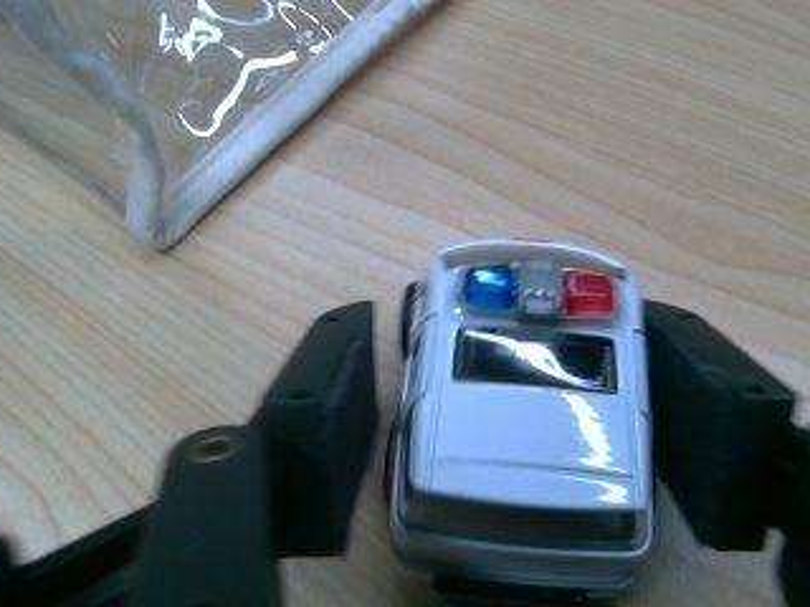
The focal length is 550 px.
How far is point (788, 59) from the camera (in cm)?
16.9
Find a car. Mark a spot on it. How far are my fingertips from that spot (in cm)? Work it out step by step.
Where the fingertips would meet: pixel (500, 335), depth ~ 11.2 cm
Car: pixel (520, 489), depth ~ 6.8 cm
Forward = object depth - fingertip depth = 6.8 - 11.2 = -4.4 cm
Right of the fingertips ~ -0.1 cm
Down from the fingertips ~ 1.6 cm
Total distance = sqrt(forward**2 + right**2 + down**2) = sqrt((-4.4)**2 + (-0.1)**2 + 1.6**2) = 4.7 cm
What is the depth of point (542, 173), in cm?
14.4
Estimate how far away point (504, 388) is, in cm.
7.5
